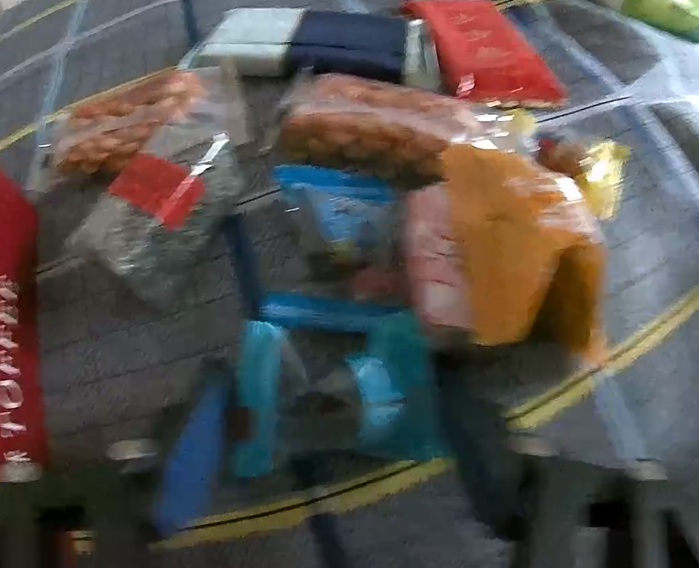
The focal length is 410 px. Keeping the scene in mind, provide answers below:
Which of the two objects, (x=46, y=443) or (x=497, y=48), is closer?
(x=46, y=443)

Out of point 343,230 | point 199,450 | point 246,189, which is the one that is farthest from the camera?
point 246,189

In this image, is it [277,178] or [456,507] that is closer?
[456,507]

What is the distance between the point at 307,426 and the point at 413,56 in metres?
0.17

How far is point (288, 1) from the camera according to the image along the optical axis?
0.22 metres

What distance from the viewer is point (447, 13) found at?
0.20m

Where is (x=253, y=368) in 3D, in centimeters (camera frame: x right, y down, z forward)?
(-2.6, 2.3, 10.7)

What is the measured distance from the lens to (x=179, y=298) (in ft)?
0.45

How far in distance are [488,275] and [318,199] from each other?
0.06 m

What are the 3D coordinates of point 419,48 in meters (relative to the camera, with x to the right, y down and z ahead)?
(0.035, -0.114, 0.177)

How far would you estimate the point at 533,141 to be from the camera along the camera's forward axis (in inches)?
5.97

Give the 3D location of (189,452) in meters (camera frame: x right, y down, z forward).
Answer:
(-0.031, 0.034, 0.072)

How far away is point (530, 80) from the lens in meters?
0.17

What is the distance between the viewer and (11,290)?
0.385ft

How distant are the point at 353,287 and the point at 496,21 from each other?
0.19m

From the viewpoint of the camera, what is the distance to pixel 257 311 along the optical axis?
134 mm

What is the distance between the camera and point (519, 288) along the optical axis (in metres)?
0.10

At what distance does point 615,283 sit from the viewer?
138 mm

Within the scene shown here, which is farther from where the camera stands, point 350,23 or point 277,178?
point 350,23

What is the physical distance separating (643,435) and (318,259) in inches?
5.19

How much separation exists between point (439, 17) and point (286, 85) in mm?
99

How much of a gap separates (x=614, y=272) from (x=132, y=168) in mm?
181

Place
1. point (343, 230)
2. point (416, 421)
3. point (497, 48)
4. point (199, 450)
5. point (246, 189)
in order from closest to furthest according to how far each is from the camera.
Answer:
point (199, 450), point (416, 421), point (343, 230), point (246, 189), point (497, 48)
